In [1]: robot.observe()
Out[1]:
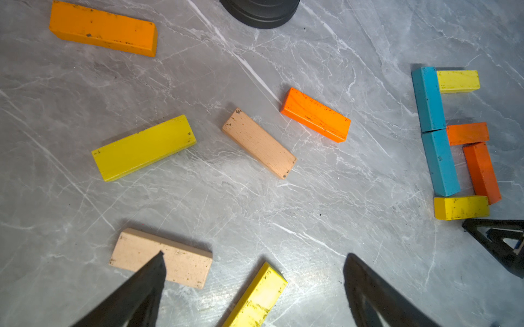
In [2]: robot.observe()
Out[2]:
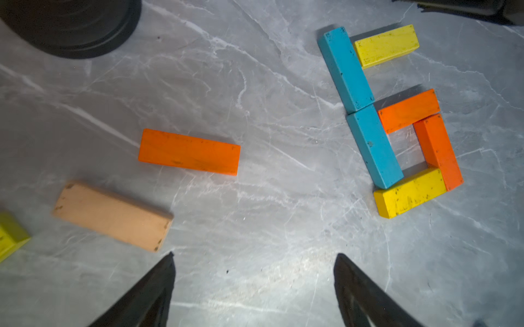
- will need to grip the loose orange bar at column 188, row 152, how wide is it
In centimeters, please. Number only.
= 2.8
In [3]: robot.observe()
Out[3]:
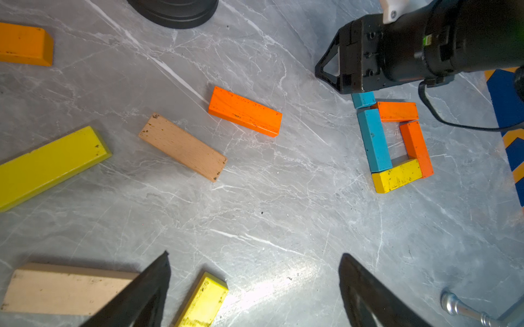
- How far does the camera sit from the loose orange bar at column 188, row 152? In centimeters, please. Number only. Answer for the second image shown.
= 17.1
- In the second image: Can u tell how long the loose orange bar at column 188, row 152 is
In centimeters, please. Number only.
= 8.8
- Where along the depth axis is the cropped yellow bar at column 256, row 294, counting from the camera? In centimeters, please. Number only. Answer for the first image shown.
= 19.2
